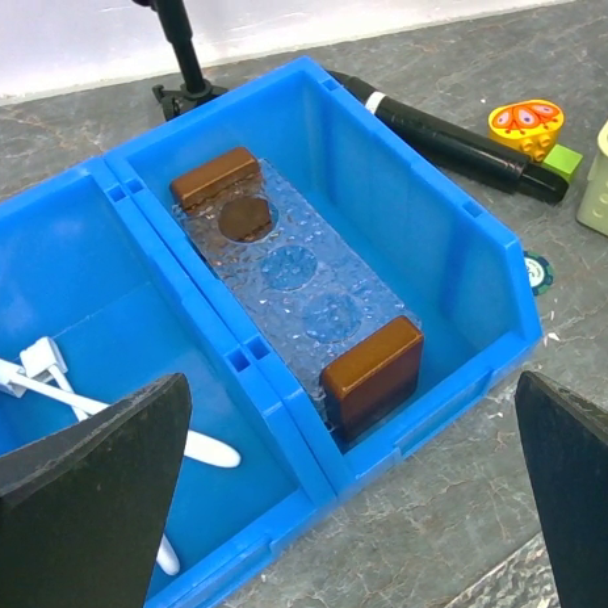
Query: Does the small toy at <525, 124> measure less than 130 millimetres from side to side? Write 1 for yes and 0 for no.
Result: 1
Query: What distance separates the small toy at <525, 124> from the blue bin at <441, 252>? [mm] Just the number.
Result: 179
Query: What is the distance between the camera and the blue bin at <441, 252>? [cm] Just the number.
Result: 35.4
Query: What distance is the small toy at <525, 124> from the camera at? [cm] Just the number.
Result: 46.1
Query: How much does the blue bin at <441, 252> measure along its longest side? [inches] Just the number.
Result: 9.7
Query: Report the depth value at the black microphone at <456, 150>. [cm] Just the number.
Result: 45.5
